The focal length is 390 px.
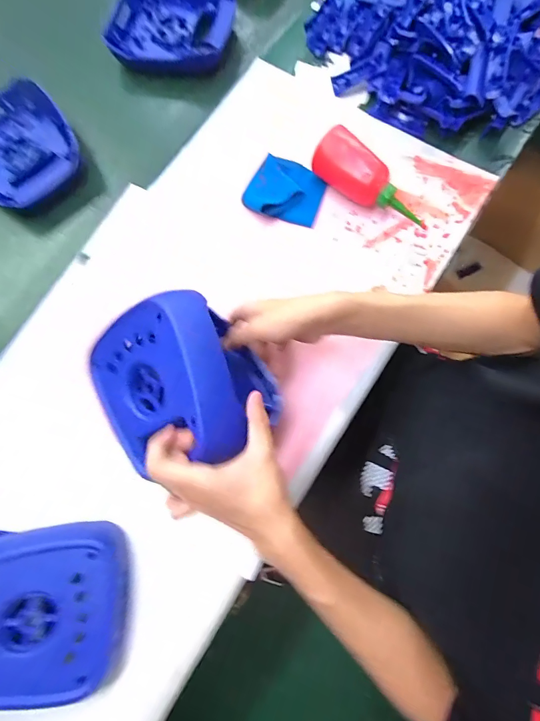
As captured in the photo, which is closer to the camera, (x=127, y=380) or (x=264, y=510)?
(x=264, y=510)

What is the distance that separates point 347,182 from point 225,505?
16.49 inches

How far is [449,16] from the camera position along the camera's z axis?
51.5 cm

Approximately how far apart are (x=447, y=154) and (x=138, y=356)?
1.637 feet

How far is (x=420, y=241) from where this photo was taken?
50.8 cm

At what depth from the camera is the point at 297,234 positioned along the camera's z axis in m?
0.538

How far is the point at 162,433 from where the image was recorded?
1.135 ft

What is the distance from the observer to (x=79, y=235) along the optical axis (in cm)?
58.0

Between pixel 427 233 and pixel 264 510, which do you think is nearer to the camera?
pixel 264 510

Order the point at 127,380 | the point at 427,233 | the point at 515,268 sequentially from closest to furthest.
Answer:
the point at 127,380
the point at 427,233
the point at 515,268

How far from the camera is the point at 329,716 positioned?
1.223 metres

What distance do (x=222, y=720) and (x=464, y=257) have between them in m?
1.606

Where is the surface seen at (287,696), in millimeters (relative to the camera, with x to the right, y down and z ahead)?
(69, 1089, 1254)

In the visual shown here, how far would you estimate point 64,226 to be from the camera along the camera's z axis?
57.9 cm

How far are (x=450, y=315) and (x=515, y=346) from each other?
0.257ft

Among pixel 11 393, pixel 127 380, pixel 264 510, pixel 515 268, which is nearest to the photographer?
pixel 264 510

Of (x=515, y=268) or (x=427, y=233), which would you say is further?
(x=515, y=268)

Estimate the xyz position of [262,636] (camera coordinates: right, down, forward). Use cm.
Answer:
(-1.4, 96.3, 135.7)

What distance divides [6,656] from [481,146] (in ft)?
2.687

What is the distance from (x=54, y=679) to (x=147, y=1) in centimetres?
90.0

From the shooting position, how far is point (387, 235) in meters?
0.517

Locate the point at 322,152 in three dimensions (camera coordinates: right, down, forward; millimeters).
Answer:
(72, -269, 503)

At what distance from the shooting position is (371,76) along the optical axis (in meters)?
0.556
